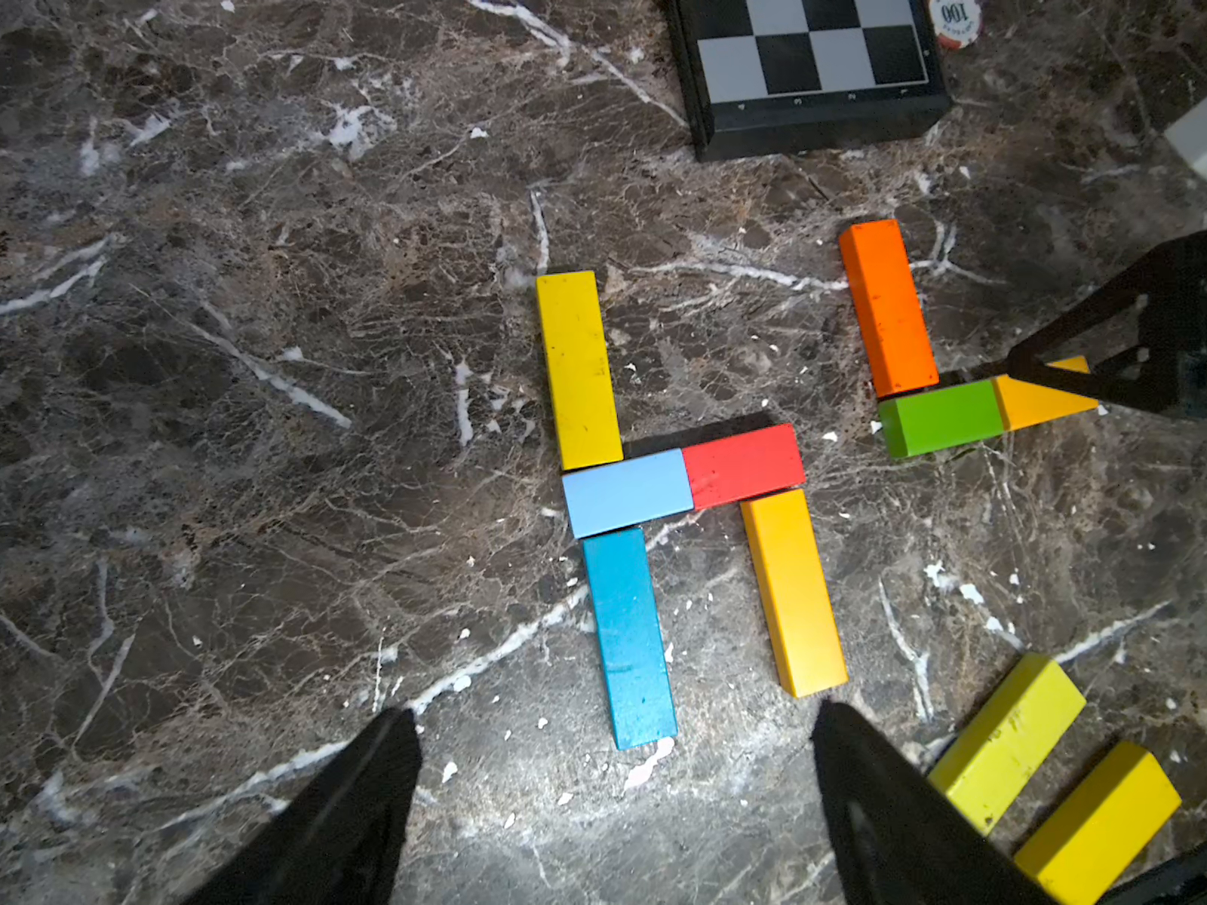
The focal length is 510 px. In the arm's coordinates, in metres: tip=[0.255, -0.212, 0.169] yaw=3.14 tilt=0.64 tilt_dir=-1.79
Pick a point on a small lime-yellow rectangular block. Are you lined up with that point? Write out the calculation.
Small lime-yellow rectangular block: pixel (1010, 737)
Where the gripper would land if it went straight down: (559, 602)
Error right in the image ≈ 0.228 m
Error up in the image ≈ -0.066 m
Image right, in the arm's axes = (cos(yaw), sin(yaw)) = (cos(3.14), sin(3.14)) = (-1.000, 0.002)
Image up, in the arm's axes = (-sin(yaw), cos(yaw)) = (-0.002, -1.000)
Move = error right × image right + error up × image up = 0.228 × (-1.000, 0.002) + (-0.066) × (-0.002, -1.000) = (-0.228, 0.066) m
Target = tip + move = (0.255, -0.212) + (-0.228, 0.066) = (0.027, -0.146) m
Distance to move = √((-0.228)² + 0.066²) = 0.237 m
Lined up (within 0.02 m)? 0.237 ≥ 0.02, so no
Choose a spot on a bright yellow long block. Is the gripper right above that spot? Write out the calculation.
Bright yellow long block: pixel (578, 366)
Where the gripper would land if it went straight down: (559, 602)
Error right in the image ≈ 0.007 m
Error up in the image ≈ 0.106 m
Image right, in the arm's axes = (cos(yaw), sin(yaw)) = (cos(3.14), sin(3.14)) = (-1.000, 0.002)
Image up, in the arm's axes = (-sin(yaw), cos(yaw)) = (-0.002, -1.000)
Move = error right × image right + error up × image up = 0.007 × (-1.000, 0.002) + 0.106 × (-0.002, -1.000) = (-0.007, -0.106) m
Target = tip + move = (0.255, -0.212) + (-0.007, -0.106) = (0.248, -0.318) m
Distance to move = √((-0.007)² + (-0.106)²) = 0.106 m
Lined up (within 0.02 m)? 0.106 ≥ 0.02, so no
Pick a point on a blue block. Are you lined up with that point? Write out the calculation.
Blue block: pixel (628, 627)
Where the gripper would land if it went straight down: (559, 602)
Error right in the image ≈ 0.031 m
Error up in the image ≈ -0.009 m
Image right, in the arm's axes = (cos(yaw), sin(yaw)) = (cos(3.14), sin(3.14)) = (-1.000, 0.002)
Image up, in the arm's axes = (-sin(yaw), cos(yaw)) = (-0.002, -1.000)
Move = error right × image right + error up × image up = 0.031 × (-1.000, 0.002) + (-0.009) × (-0.002, -1.000) = (-0.031, 0.009) m
Target = tip + move = (0.255, -0.212) + (-0.031, 0.009) = (0.224, -0.203) m
Distance to move = √((-0.031)² + 0.009²) = 0.032 m
Lined up (within 0.02 m)? 0.032 ≥ 0.02, so no
